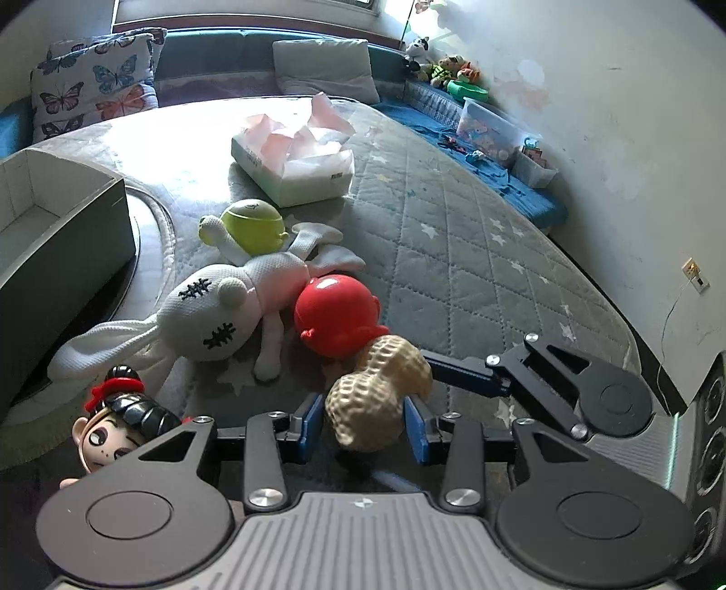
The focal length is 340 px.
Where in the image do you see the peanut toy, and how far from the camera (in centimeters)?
[379, 400], 15.4 centimeters

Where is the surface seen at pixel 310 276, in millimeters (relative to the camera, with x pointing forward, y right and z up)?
(215, -36, 27)

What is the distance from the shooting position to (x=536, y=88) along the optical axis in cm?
143.8

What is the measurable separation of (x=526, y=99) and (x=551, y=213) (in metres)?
0.773

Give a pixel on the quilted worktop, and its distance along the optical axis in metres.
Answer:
(454,254), 0.329 metres

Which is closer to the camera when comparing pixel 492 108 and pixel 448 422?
pixel 448 422

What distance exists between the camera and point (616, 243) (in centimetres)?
142.1

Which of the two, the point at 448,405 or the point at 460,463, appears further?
the point at 448,405

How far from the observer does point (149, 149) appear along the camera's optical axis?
313 millimetres

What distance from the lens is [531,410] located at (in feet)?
0.492

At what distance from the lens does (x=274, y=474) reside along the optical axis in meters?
0.071

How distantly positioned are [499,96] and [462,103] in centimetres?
26.2

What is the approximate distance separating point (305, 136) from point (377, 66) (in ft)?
6.892

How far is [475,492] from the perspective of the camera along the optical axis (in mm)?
63

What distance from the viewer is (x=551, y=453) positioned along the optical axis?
0.252ft

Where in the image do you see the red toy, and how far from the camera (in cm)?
(336, 313), 18.0 cm

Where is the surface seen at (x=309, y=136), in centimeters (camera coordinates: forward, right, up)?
(26.6, -5.0, 16.3)

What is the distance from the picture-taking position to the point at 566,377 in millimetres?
148

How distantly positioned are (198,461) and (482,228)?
15.49 inches

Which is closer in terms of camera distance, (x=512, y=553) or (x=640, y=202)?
(x=512, y=553)
